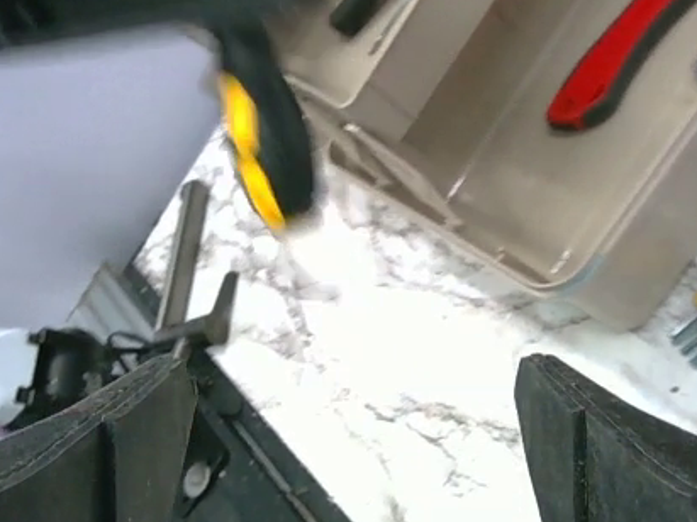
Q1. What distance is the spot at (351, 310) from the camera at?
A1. 52.5 cm.

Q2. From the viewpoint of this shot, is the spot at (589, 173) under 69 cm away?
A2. Yes.

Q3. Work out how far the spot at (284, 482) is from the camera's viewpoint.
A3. 50.2 cm.

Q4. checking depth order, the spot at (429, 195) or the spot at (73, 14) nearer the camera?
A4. The spot at (73, 14).

